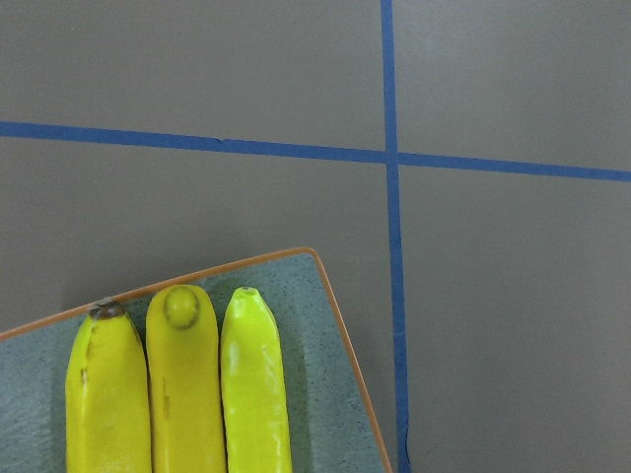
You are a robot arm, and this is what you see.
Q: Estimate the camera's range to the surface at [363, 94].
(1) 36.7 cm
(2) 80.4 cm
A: (1) 36.7 cm
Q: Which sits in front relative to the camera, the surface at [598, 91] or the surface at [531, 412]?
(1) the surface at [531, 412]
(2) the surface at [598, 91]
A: (1) the surface at [531, 412]
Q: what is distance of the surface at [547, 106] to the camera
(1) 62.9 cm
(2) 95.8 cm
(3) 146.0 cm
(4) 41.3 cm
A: (4) 41.3 cm
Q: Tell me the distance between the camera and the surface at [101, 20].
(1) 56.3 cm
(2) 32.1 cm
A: (2) 32.1 cm
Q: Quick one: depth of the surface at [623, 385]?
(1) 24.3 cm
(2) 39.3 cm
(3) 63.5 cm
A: (2) 39.3 cm
